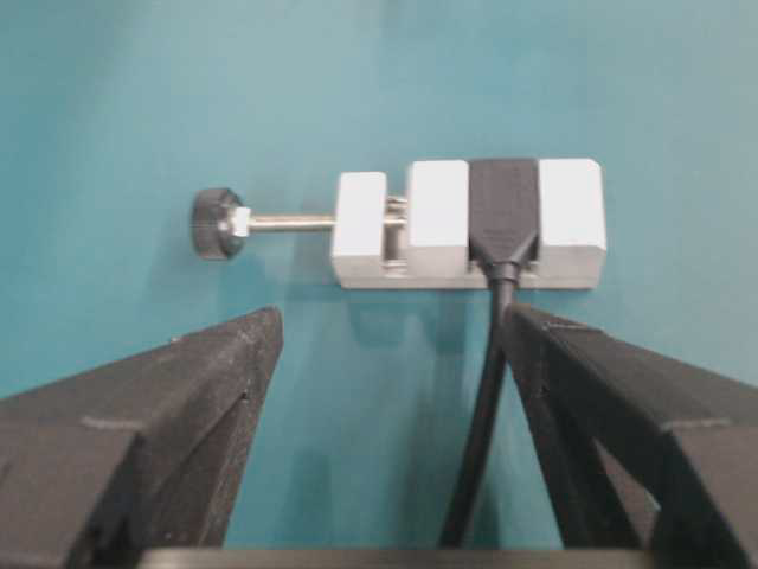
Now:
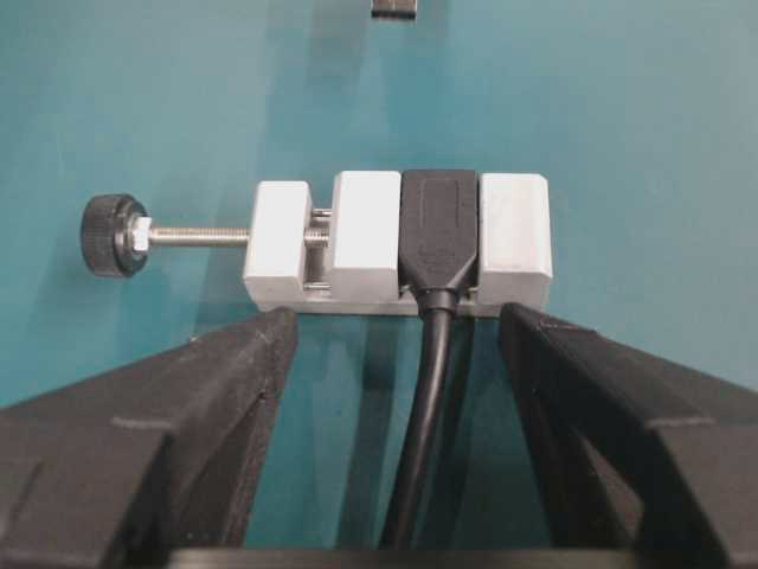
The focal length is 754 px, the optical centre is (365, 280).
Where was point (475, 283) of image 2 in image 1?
[536, 257]
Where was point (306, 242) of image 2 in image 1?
[385, 225]
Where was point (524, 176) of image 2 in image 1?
[579, 161]
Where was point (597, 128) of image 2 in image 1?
[647, 115]
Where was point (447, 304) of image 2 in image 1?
[511, 274]
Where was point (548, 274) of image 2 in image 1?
[603, 247]
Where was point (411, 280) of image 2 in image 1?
[479, 255]
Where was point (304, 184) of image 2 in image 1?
[381, 175]
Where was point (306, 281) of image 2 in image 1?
[386, 259]
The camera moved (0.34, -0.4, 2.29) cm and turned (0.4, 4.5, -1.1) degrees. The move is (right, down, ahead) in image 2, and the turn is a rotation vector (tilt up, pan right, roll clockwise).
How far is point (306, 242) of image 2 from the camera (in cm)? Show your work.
In image 1: (385, 225)
Lens distortion: small
Without the rotation = (385, 225) rotated by (-0.4, -4.5, 1.1) degrees = (327, 230)
Disparity in x = 327 − 306 = 21 px
Pixels from centre = 327 − 365 = -38 px
Depth = (focal length × move right − pixels from centre × move ahead) / disparity = (754 × 0.34 − (-38) × 2.29) / 21 = (256.36 − (-87.02)) / 21 = 343.38 / 21 = 16.4 cm
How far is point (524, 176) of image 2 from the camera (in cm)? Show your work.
In image 1: (579, 161)
Lens distortion: small
Without the rotation = (579, 161) rotated by (-0.4, -4.5, 1.1) degrees = (518, 172)
Disparity in x = 518 − 524 = -6 px, too small to triangulate
Depth ≈ 16.5 cm
